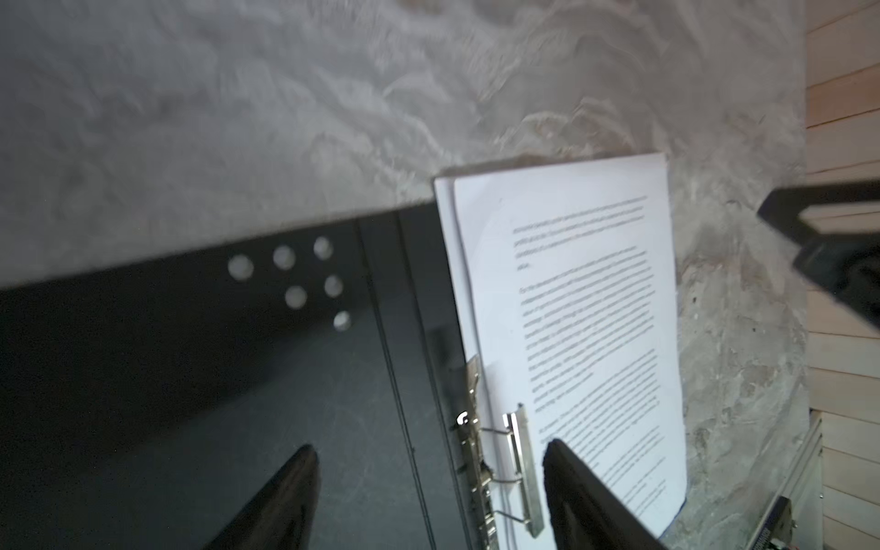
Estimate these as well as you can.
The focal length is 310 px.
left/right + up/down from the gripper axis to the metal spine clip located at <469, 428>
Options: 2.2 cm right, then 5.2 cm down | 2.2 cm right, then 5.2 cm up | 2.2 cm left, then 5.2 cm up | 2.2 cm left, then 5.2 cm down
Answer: 2.2 cm right, then 5.2 cm down
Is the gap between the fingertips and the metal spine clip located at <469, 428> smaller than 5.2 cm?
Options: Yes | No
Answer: No
